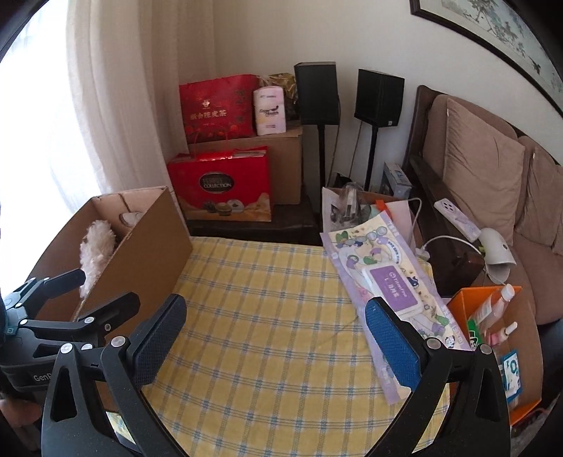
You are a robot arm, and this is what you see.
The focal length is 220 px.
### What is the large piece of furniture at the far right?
A sofa with brown cushions

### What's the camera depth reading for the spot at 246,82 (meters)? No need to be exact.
0.52

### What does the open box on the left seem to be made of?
It seems to be made of cardboard.

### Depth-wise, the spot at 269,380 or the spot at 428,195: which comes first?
spot at 269,380

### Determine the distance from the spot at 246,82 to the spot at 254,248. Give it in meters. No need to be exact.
0.49

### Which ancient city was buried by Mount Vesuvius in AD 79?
Pompeii

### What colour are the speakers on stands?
The speakers are black.

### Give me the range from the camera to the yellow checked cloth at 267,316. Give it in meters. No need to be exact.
0.30

